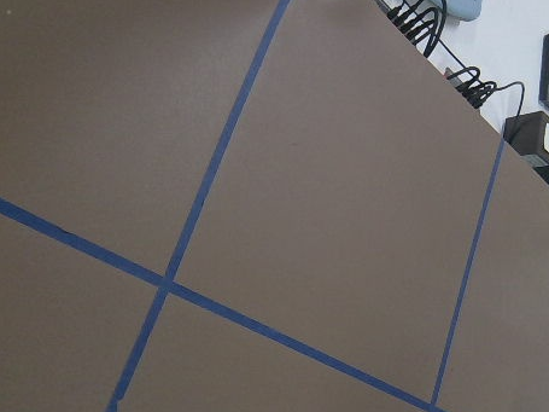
What's the straight distance from the spot at [227, 139] over to the spot at [266, 151]? [centimeters] A rough figure will do. Say it as you would aloud.
=> Four centimetres.
I'd like the distance from the camera to the spot at [266, 151]. [centimeters] A rough figure will do. Say it as you would aloud.
=> Fifty-six centimetres.
Along the viewing direction, how far away is the spot at [474, 133]? [centimeters] A rough figure will do. Say it as you would aloud.
=> Seventy-seven centimetres.
camera to the spot at [419, 154] distance pls
[centimeters] A rough figure will do. Say it as you would aloud.
=> Seventy centimetres.
checking depth order, the spot at [364, 405] or the spot at [407, 1] nearer the camera?
=> The spot at [364, 405].
What's the depth to the spot at [227, 139]? [centimeters] A rough figure will do. Say it as you would aloud.
=> Fifty-three centimetres.
Tell me how far into the scene the spot at [340, 154] sits, measured from the camera. [centimeters] A rough figure will do. Say it as you would aloud.
=> Sixty-two centimetres.
